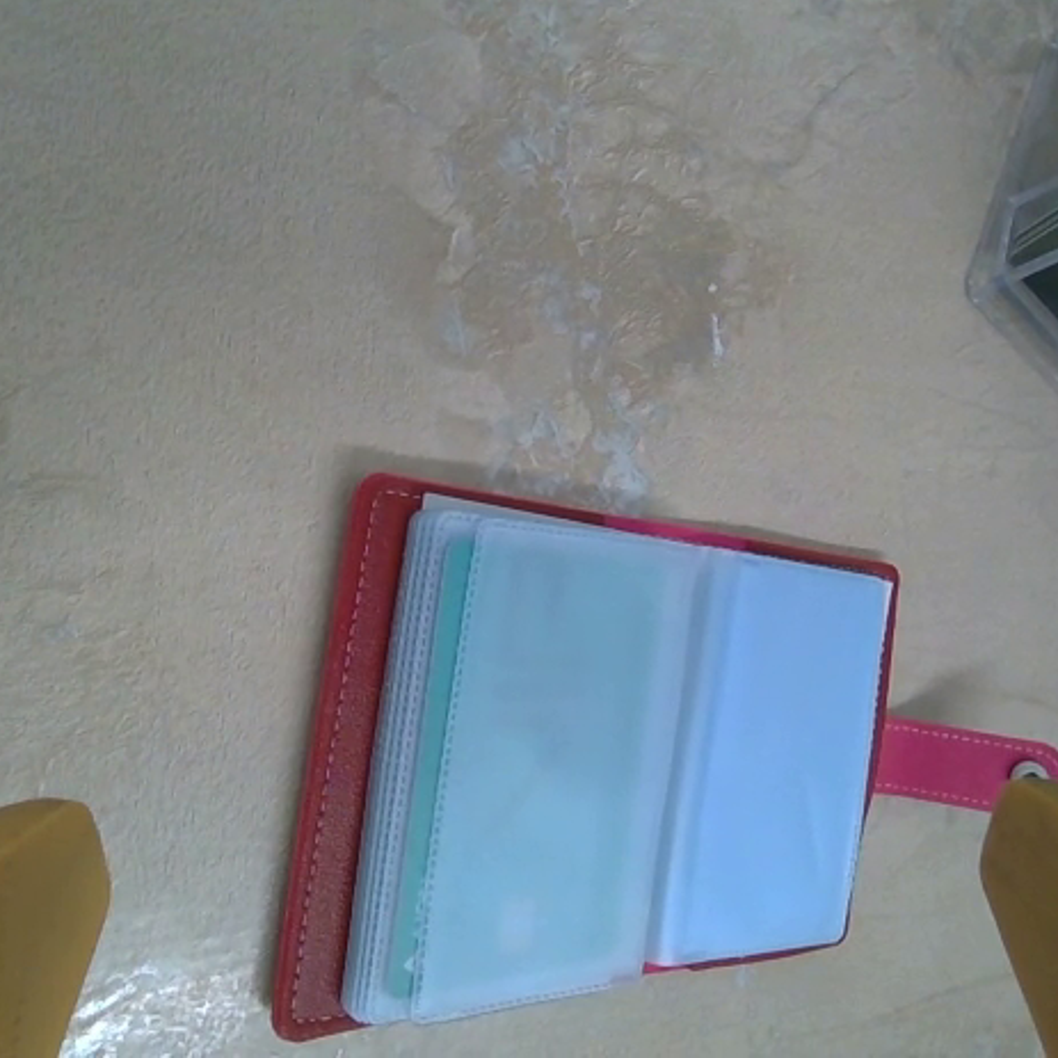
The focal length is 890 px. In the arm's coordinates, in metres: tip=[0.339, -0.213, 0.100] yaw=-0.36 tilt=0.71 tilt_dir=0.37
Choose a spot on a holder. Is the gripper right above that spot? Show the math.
Holder: pixel (318, 876)
Spot straight below the gripper: (288, 687)
Gap right in the picture ~ 0.004 m
Gap up in the picture ~ -0.035 m
Picture right, in the arm's axes = (cos(yaw), sin(yaw)) = (cos(-0.36), sin(-0.36)) = (0.936, -0.352)
Picture up, in the arm's axes = (-sin(yaw), cos(yaw)) = (0.352, 0.936)
Move = gap right * picture right + gap up * picture up = 0.004 * (0.936, -0.352) + (-0.035) * (0.352, 0.936) = (-0.009, -0.034) m
Goal = tip + move = (0.339, -0.213) + (-0.009, -0.034) = (0.330, -0.247) m
Distance to move = sqrt((-0.009)**2 + (-0.034)**2) = 0.035 m
Lined up (within 0.02 m)? 0.035 >= 0.02, so no
